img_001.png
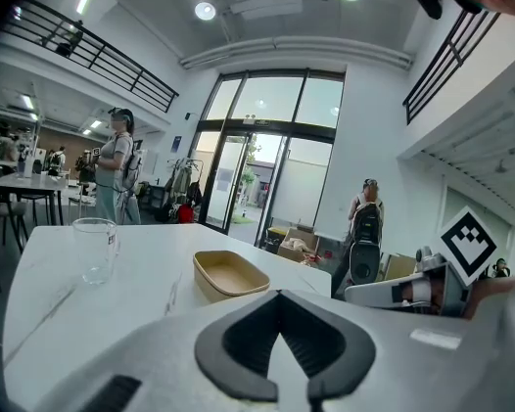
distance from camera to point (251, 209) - 3.20 meters
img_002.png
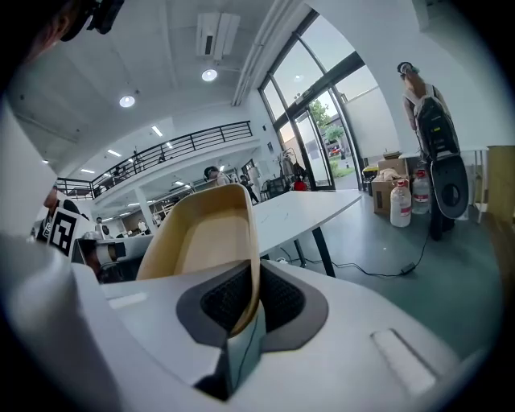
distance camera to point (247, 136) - 5.08 meters
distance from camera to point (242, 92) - 4.04 meters
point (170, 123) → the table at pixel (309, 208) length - 6.29 meters
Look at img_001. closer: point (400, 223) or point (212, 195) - Point (400, 223)
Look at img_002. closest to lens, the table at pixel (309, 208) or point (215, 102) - The table at pixel (309, 208)
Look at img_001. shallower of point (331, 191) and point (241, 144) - Point (331, 191)
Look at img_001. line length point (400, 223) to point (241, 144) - 3.58 meters
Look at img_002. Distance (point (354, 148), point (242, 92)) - 4.90 meters
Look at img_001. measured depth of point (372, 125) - 2.12 meters
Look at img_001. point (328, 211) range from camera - 2.36 meters
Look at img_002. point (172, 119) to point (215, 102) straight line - 2.02 meters
